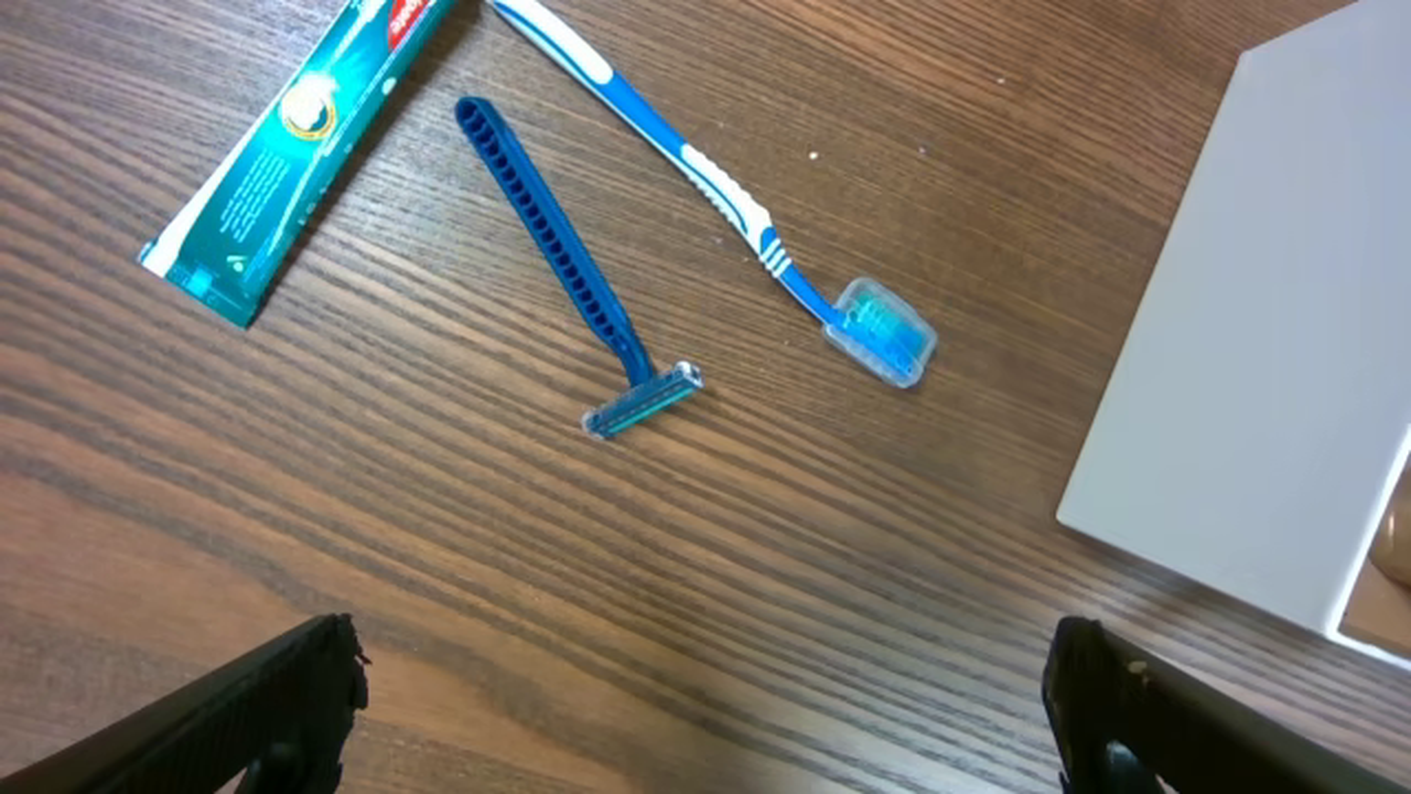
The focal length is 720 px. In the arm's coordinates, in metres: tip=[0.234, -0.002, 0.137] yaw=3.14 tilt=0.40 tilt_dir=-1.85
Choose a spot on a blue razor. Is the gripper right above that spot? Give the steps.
Blue razor: pixel (658, 389)
Where the gripper would land: (654, 465)
Error right in the image ≈ 0.000 m
Error up in the image ≈ 0.027 m
Image right, in the arm's axes = (cos(yaw), sin(yaw)) = (cos(3.14), sin(3.14)) = (-1.000, 0.002)
Image up, in the arm's axes = (-sin(yaw), cos(yaw)) = (-0.002, -1.000)
Move = error right × image right + error up × image up = 0.000 × (-1.000, 0.002) + 0.027 × (-0.002, -1.000) = (0.000, -0.027) m
Goal = tip + move = (0.234, -0.002) + (0.000, -0.027) = (0.234, -0.029) m
Length of the move = √(0.000² + (-0.027)²) = 0.027 m
Lined up (within 0.02 m)? 0.027 ≥ 0.02, so no
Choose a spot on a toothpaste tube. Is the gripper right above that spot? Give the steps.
Toothpaste tube: pixel (217, 252)
Where the gripper would land: (654, 465)
Error right in the image ≈ -0.133 m
Error up in the image ≈ 0.068 m
Image right, in the arm's axes = (cos(yaw), sin(yaw)) = (cos(3.14), sin(3.14)) = (-1.000, 0.002)
Image up, in the arm's axes = (-sin(yaw), cos(yaw)) = (-0.002, -1.000)
Move = error right × image right + error up × image up = -0.133 × (-1.000, 0.002) + 0.068 × (-0.002, -1.000) = (0.133, -0.068) m
Goal = tip + move = (0.234, -0.002) + (0.133, -0.068) = (0.367, -0.070) m
Length of the move = √(0.133² + (-0.068)²) = 0.149 m
Lined up (within 0.02 m)? 0.149 ≥ 0.02, so no
